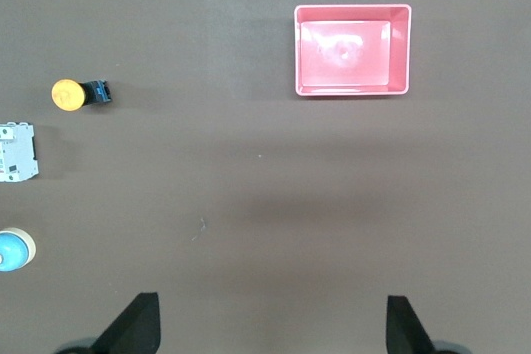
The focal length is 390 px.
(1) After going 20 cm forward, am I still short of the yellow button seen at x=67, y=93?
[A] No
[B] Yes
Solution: B
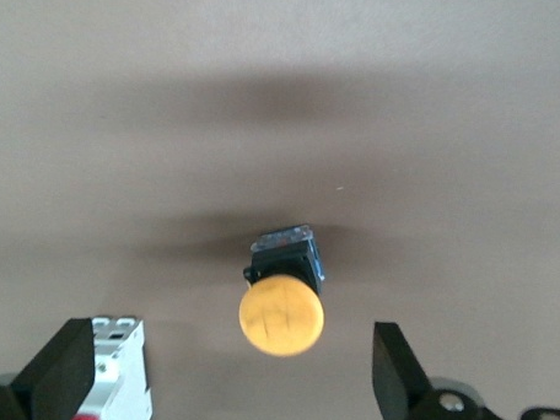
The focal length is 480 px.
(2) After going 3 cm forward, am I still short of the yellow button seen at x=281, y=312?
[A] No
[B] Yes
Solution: B
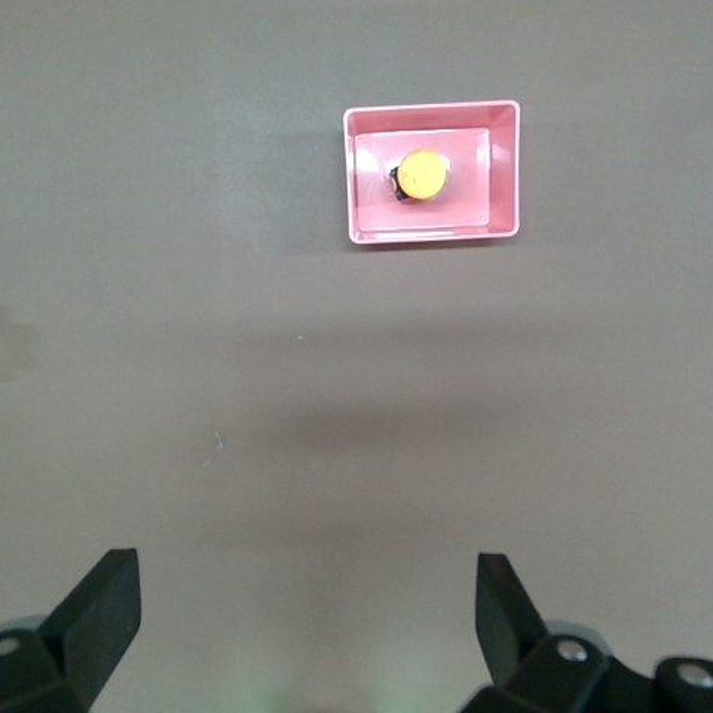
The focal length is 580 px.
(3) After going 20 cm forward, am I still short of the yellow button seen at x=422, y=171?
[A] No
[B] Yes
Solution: B
